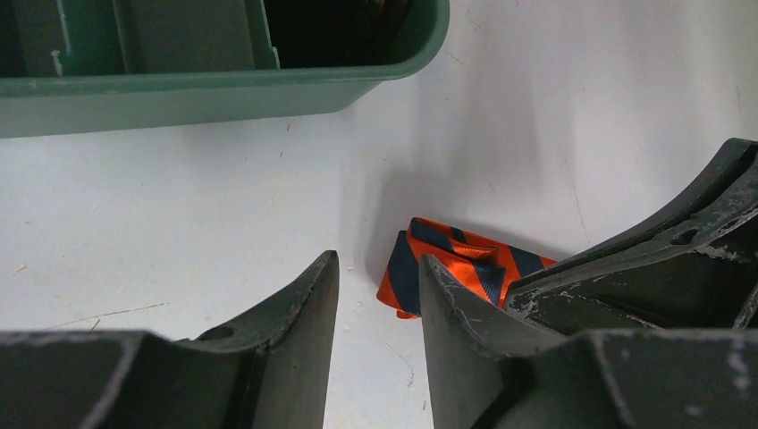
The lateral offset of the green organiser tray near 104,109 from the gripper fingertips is 9.5 centimetres left.
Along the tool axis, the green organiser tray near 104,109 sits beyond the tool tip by 3.3 centimetres.
